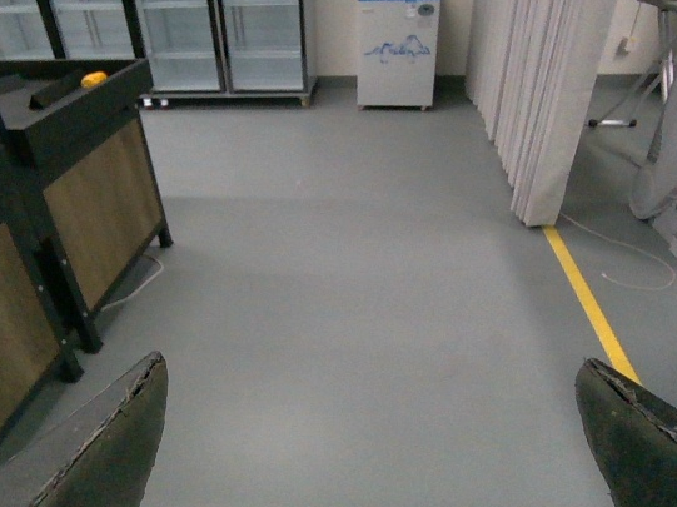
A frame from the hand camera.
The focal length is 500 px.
Operator: distance from the spot at x=63, y=273 to the white curtain near x=543, y=68?
Robot: Around 177.0 cm
Operator: distance from the spot at x=1, y=379 to the spot at x=9, y=503?
Robot: Around 122.5 cm
Operator: distance from the spot at x=147, y=384 to the spot at x=622, y=453?
Robot: Around 8.4 cm
Operator: distance from the spot at x=667, y=498 to the spot at x=571, y=14?
Robot: Around 191.3 cm
Operator: please estimate depth for the white curtain near x=543, y=68
Robot: Around 188.6 cm
Operator: camera to the spot at x=9, y=503 longer than camera to the spot at x=622, y=453?
Robot: No
